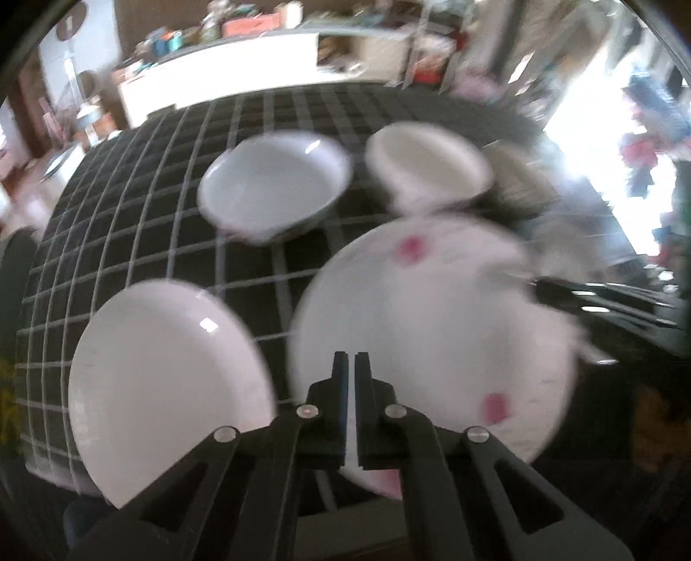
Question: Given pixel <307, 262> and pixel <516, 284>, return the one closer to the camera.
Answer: pixel <516, 284>

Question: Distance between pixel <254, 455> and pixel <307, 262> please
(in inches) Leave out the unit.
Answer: 6.6

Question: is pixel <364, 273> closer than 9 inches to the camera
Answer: Yes.

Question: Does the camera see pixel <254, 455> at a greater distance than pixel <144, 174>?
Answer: No.

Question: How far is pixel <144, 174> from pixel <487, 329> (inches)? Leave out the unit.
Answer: 16.4

